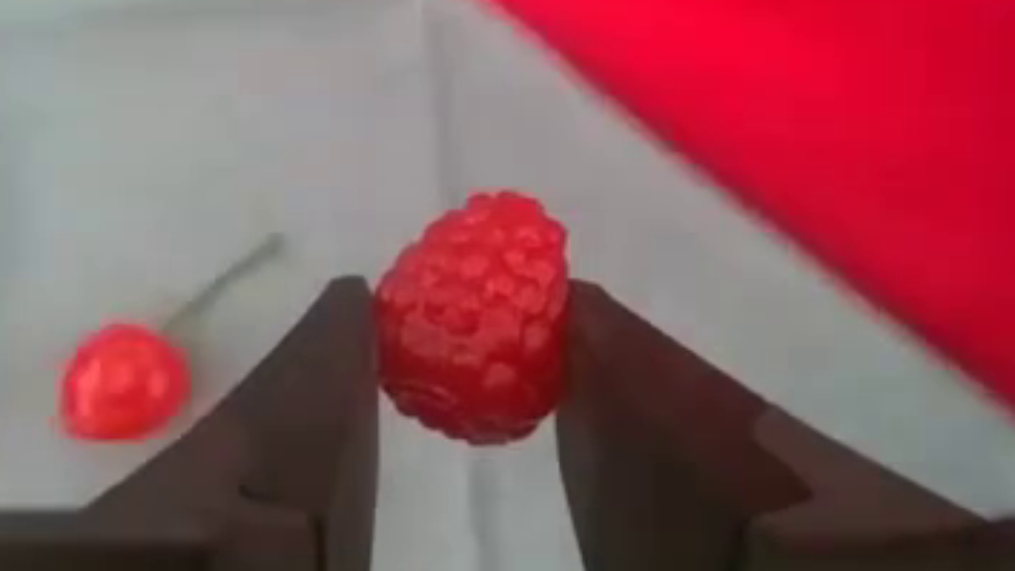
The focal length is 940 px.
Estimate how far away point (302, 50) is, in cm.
20.1
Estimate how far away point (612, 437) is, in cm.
8.4
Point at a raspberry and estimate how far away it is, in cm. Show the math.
Position in the image: (468, 314)
Edge pixels: (473, 193), (473, 443)
Size in the image = 443 − 193 = 250 px
Real size ≈ 2.8 cm
Depth = focal length × real size / size in the image = 940 × 2.8 / 250 = 10.5 cm
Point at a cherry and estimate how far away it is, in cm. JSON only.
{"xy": [124, 380], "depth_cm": 17.4}
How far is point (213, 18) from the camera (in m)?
0.203
